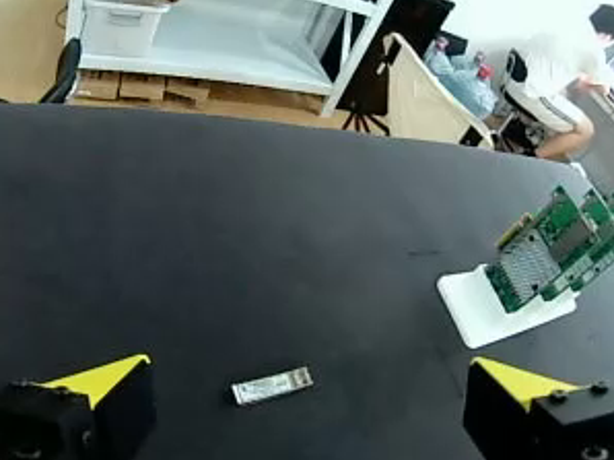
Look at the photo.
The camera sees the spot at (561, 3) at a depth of 2.39 m.
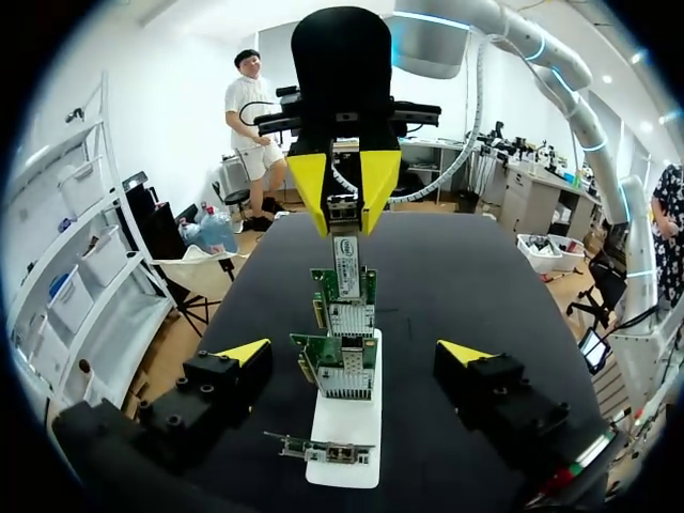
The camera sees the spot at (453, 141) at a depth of 2.23 m.
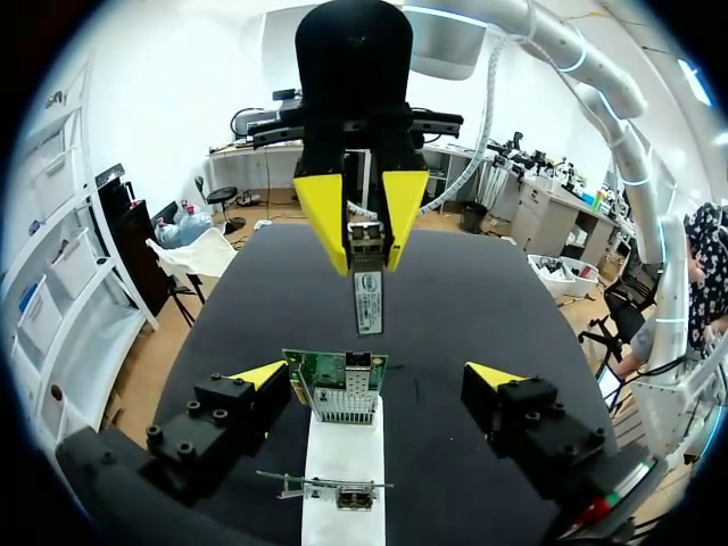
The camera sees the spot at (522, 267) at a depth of 0.49 m.
